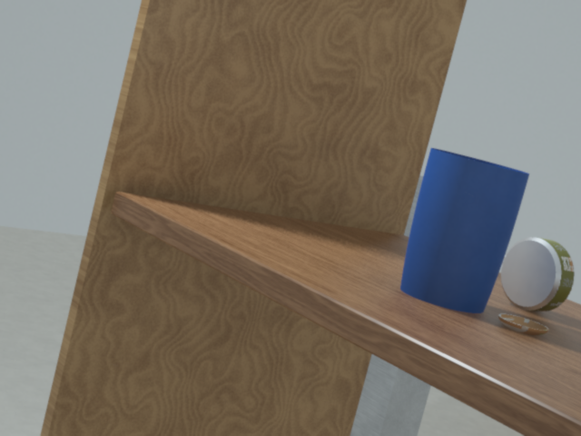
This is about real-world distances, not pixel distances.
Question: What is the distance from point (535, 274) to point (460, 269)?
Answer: 15.5 centimeters.

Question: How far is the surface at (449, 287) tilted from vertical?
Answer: 6 degrees.

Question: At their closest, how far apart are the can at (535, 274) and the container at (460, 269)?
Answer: 6.9 centimeters.

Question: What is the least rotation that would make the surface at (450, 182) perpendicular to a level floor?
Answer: 1 degree.

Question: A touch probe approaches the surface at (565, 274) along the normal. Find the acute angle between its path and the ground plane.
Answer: 17 degrees.

